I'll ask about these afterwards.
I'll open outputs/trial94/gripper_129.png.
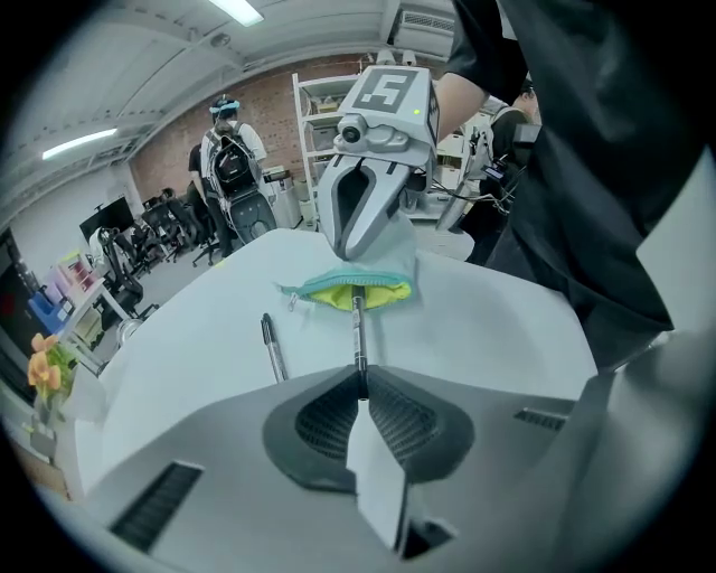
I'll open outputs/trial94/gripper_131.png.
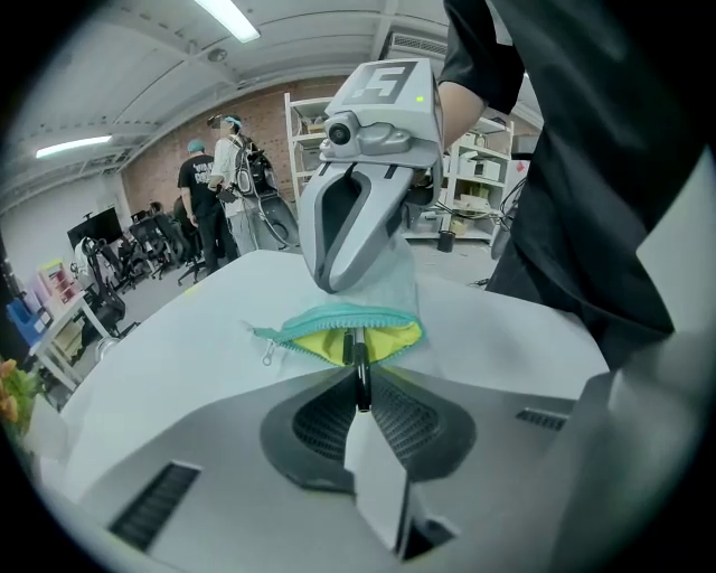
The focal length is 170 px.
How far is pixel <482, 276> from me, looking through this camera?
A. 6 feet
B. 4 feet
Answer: A. 6 feet
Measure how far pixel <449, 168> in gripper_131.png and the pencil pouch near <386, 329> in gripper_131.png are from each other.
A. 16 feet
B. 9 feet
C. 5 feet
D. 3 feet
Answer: B. 9 feet
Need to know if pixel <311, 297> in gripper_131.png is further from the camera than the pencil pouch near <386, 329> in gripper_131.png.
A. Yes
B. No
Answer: A. Yes
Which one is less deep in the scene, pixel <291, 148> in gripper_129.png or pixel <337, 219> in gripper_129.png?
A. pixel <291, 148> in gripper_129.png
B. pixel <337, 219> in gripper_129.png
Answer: B. pixel <337, 219> in gripper_129.png
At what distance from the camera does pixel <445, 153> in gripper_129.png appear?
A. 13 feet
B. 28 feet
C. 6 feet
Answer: C. 6 feet
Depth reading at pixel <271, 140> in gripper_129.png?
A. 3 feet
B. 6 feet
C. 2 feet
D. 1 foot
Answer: B. 6 feet
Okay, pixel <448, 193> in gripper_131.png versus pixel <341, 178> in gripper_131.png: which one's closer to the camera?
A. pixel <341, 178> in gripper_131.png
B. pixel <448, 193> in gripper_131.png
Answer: A. pixel <341, 178> in gripper_131.png
